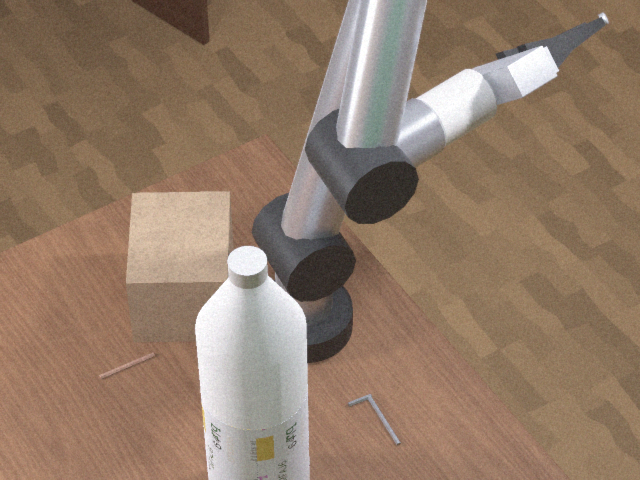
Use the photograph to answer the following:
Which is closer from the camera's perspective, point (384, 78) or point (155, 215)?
point (384, 78)

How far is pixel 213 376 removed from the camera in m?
1.51

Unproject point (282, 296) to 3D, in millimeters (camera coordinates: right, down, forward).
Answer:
(-29, 44, 1492)

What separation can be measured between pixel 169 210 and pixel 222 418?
0.32 meters

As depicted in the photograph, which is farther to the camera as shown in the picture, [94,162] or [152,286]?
[94,162]

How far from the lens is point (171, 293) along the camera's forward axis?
69.04 inches

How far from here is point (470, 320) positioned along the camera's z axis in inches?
112.79

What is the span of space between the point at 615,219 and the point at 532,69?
4.688 ft

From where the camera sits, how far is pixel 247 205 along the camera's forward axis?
6.312ft

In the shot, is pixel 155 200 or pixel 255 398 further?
pixel 155 200

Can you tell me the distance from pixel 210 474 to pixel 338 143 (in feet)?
1.00

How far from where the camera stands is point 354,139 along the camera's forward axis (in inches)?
61.54

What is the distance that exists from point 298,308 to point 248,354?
0.204 feet

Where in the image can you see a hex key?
(379, 414)

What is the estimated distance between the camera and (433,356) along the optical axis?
179.2 cm

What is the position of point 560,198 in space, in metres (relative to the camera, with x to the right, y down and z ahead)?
(0.380, -0.066, 3.032)

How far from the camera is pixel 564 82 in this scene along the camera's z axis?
3.21 metres

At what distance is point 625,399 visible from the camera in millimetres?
2763
